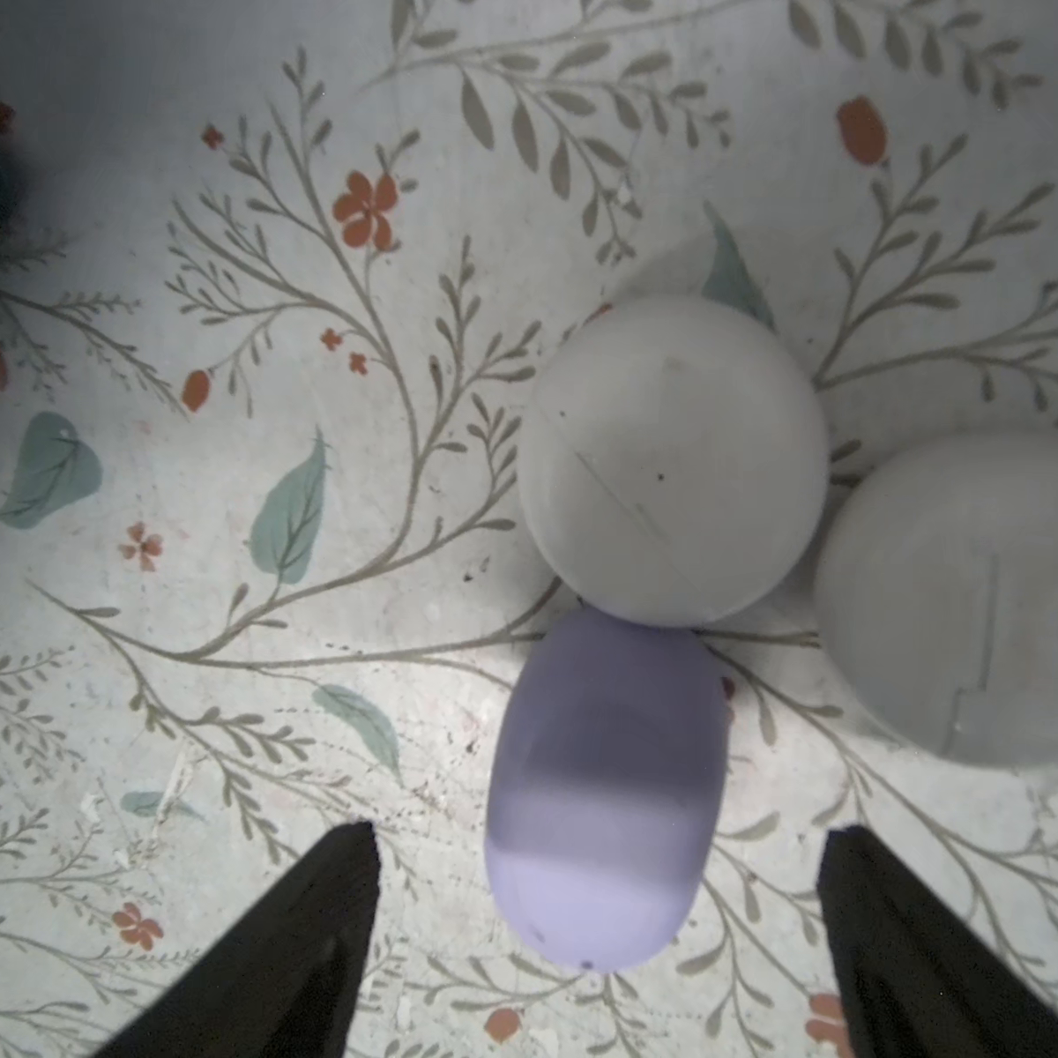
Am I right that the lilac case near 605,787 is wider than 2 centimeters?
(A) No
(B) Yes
(B) Yes

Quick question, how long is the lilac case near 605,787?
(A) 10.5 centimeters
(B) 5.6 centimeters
(B) 5.6 centimeters

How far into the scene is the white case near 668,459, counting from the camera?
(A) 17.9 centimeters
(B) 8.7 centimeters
(B) 8.7 centimeters

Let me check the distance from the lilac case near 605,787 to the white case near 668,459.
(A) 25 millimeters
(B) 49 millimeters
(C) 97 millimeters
(B) 49 millimeters

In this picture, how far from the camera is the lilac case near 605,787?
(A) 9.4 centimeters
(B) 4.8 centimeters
(A) 9.4 centimeters

